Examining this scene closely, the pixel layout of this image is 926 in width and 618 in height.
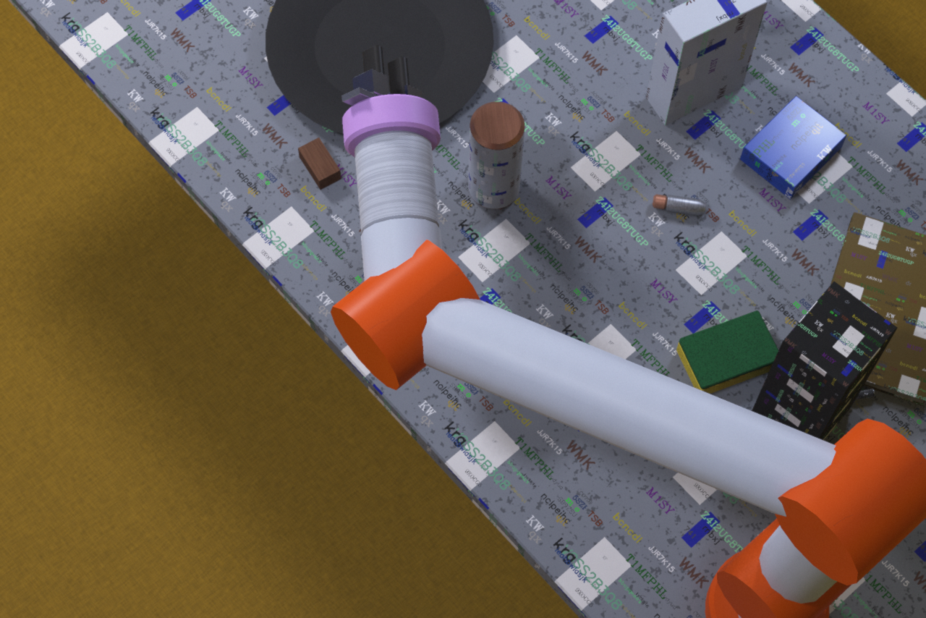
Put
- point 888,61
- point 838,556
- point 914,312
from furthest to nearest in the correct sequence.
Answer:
point 888,61
point 914,312
point 838,556

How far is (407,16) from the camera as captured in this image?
76.08 inches

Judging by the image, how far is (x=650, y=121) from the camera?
6.194 ft

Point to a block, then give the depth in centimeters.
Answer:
(319,163), 184.1 centimeters

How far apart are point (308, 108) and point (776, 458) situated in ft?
2.44

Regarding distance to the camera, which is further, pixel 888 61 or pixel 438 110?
pixel 888 61

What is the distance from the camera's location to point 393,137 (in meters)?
1.46

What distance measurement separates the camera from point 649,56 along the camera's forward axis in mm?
1920

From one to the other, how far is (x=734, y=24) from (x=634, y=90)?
0.17 meters

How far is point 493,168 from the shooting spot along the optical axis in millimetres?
1761

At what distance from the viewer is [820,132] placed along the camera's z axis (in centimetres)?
185.3

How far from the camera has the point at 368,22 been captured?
75.93 inches

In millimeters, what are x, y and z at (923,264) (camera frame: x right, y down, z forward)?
(463, -45, 1809)

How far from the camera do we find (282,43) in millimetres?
1906

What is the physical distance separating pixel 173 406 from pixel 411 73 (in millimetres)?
738

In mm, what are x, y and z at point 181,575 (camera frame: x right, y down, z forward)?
(-366, 347, 2344)

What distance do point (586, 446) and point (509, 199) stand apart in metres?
0.27

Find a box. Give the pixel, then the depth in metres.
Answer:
(793,147), 1.846 metres

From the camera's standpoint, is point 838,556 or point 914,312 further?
point 914,312
